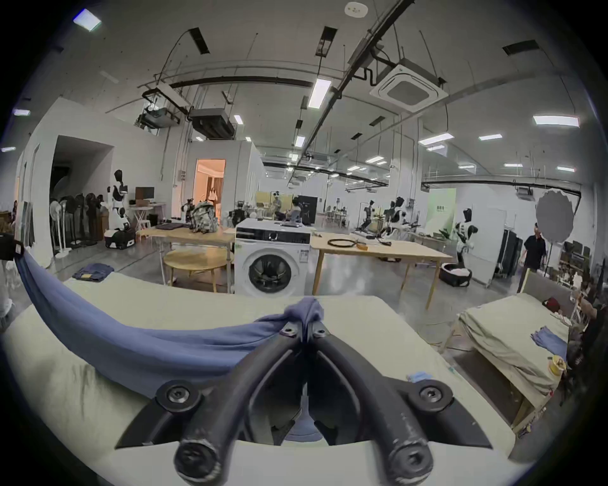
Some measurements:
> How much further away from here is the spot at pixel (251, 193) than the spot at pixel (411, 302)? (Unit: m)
4.61
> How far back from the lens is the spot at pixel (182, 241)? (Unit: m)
1.29
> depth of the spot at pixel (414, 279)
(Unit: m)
3.04
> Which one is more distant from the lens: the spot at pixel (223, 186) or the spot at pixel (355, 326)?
spot at pixel (223, 186)
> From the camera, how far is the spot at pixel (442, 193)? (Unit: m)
3.85
